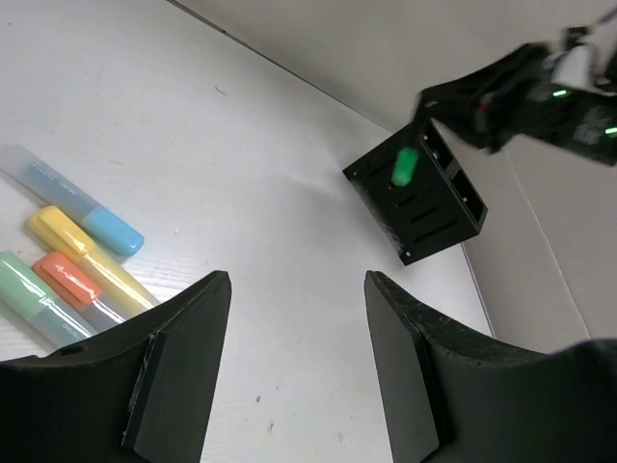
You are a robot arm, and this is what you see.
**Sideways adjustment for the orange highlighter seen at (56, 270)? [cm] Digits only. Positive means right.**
-17.2

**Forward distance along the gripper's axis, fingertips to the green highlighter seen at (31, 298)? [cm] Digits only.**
4.2

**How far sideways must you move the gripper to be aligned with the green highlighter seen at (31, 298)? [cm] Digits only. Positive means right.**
-17.8

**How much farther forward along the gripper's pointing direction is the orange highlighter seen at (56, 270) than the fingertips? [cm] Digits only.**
6.5

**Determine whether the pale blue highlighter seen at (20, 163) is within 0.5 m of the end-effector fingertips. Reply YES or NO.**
YES

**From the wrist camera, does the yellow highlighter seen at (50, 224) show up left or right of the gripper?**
left

